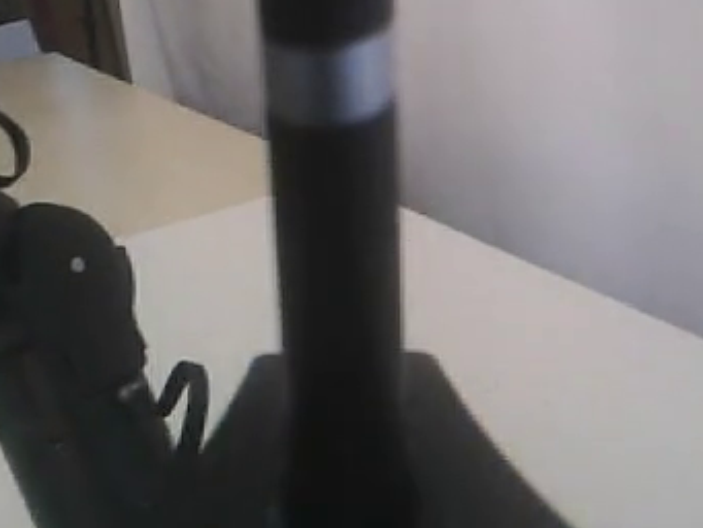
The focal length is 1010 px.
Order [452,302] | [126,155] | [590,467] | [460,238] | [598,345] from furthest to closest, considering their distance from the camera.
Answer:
[126,155] > [460,238] > [452,302] > [598,345] > [590,467]

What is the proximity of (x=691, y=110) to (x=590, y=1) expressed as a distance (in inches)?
5.42

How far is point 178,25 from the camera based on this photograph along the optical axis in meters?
1.976

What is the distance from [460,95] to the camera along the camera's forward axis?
111.4 centimetres

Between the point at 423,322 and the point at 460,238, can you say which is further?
the point at 460,238

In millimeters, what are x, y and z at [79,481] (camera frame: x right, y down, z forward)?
(-96, 76, 366)

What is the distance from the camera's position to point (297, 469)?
89 mm

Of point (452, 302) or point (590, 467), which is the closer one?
point (590, 467)

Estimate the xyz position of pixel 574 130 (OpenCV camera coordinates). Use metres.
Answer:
(0.208, -0.124, 0.947)

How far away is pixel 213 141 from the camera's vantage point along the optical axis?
1503 mm

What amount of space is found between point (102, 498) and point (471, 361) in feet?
1.428

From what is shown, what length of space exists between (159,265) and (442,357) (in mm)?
365

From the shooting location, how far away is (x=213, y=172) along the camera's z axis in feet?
4.403

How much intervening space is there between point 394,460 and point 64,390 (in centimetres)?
30.2

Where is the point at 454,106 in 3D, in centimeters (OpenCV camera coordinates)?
(11.6, -17.7, 112.9)

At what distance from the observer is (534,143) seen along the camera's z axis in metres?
1.012

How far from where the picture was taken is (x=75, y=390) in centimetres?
37.1

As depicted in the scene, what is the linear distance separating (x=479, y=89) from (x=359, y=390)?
3.343 feet

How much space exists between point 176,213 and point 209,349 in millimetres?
390

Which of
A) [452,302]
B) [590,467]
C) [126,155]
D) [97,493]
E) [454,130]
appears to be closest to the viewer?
[97,493]

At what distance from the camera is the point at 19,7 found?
3.404 metres

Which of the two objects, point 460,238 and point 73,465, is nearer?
point 73,465

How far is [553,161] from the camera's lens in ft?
3.256
